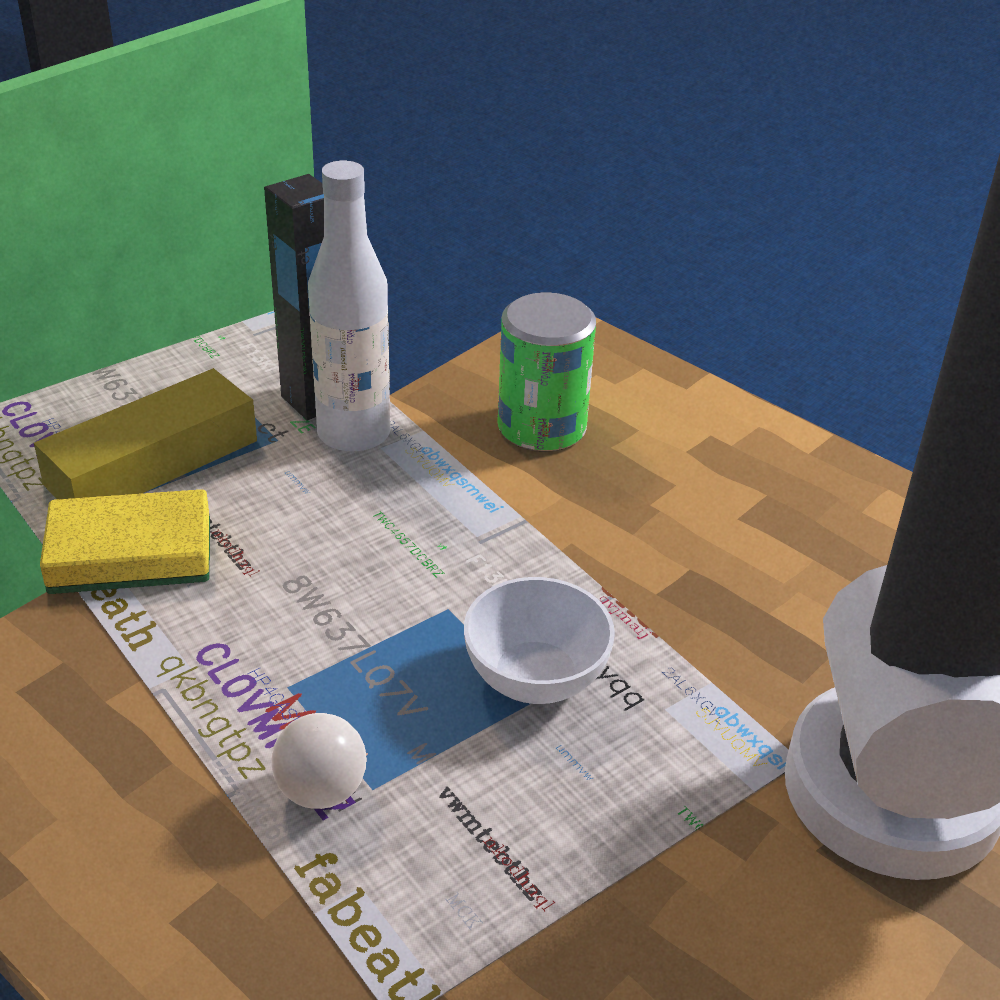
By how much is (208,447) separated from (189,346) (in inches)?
6.74

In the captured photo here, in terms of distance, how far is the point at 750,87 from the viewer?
3.229 m

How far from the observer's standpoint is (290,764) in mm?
811

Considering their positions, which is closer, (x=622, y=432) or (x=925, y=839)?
(x=925, y=839)

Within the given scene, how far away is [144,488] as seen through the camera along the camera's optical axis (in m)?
1.067

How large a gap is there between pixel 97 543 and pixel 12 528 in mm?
473

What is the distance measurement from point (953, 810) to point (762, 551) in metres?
0.293

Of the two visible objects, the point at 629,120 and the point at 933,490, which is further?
the point at 629,120

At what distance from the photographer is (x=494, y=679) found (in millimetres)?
881

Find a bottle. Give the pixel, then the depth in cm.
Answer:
(349, 320), 103.9 cm

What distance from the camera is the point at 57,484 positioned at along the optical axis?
3.423 ft

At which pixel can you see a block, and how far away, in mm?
(148, 439), 1054 mm

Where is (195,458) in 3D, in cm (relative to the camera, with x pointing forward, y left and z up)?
(108.7, 23.9, 3.3)

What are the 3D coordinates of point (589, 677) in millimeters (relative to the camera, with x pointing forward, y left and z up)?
(883, -57, -113)

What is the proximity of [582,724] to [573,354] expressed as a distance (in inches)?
12.09

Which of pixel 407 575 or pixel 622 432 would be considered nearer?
pixel 407 575

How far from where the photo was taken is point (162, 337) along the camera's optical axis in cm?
144.0

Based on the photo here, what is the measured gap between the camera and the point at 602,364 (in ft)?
4.031

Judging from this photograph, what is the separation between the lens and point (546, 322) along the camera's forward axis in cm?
107.4
